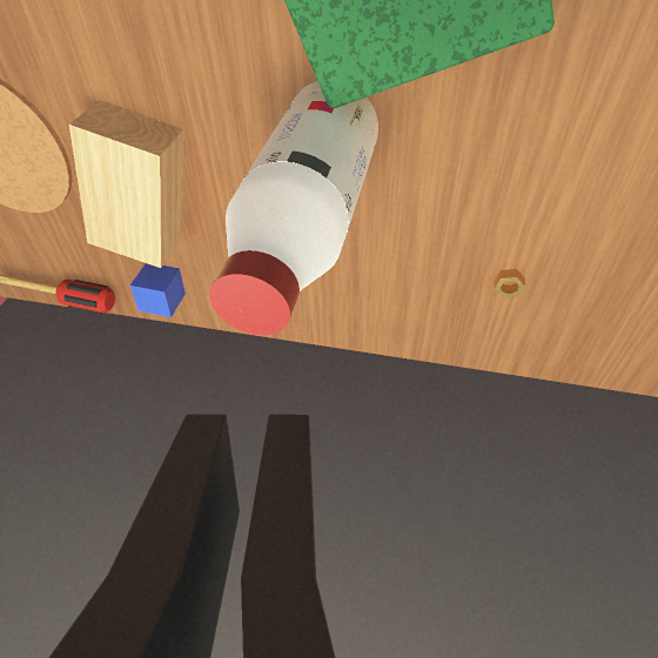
Depth of the screwdriver at 72,293 minus depth of the bottle at 293,210, in mm? Answer in JSON.
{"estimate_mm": 215}
How far back from the lens is the nut at 512,288, in mm? Answer in JSON.
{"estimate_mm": 321}
How far does the camera sit from the cube at 158,289, in mm? Answer in JSON.
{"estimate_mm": 364}
Tell me the distance from the camera to the surface at 501,469. Report lengths in mm. Answer in JSON.
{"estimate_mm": 607}
how far the block at 129,181 from the cube at 158,289
Report lengths in mm. Answer in JSON.
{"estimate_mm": 94}
